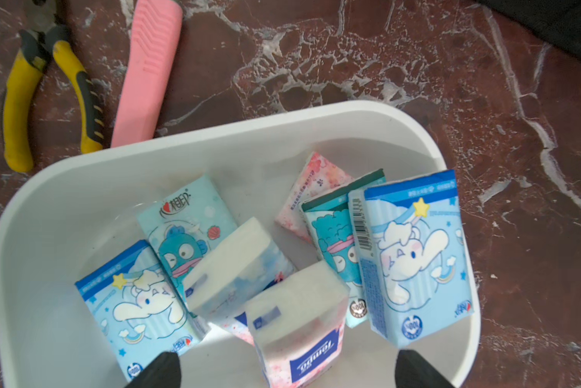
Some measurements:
from the fingertips, is the pink packet @ <322, 176> under 0.05 meters away
Answer:
no
from the fingertips, is the white storage box @ <66, 226> under 0.087 meters away
Answer:
no
from the fingertips, is the blue label @ <309, 361> under 0.031 meters away
Answer:
no
